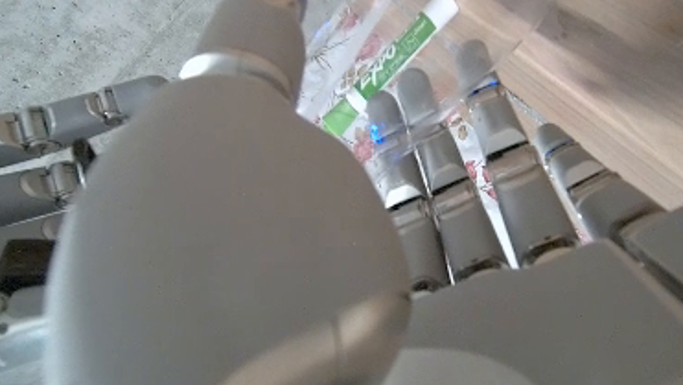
- Which lies at the greater depth: the spot at (556, 81) or the spot at (431, 207)?
- The spot at (556, 81).
- What's the z-distance of the spot at (580, 13) from the camera? A rough figure will do.
- 144 mm.
- What depth does the camera see the spot at (672, 129) at? A rough figure will do.
- 146 mm.
- How far into the scene is the spot at (645, 186), counting from the camera? A rough figure will do.
- 212 mm.
- Nearer to camera: the spot at (671, 174), or the spot at (630, 163)?
- The spot at (671, 174).
- How far apart, point to point, are the spot at (431, 207) and the spot at (672, 129)? A rough figure will do.
- 110 mm.
